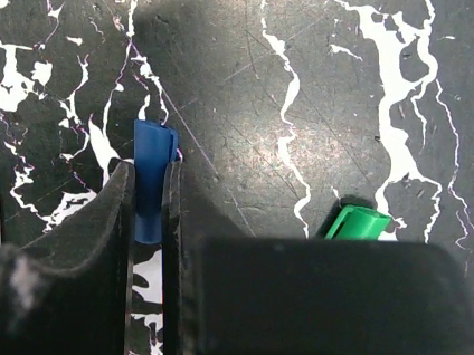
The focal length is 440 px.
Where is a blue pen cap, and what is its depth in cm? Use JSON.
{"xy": [153, 140], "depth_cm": 14.4}
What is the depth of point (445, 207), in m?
0.157
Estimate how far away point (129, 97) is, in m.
0.147
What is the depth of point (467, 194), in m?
0.157
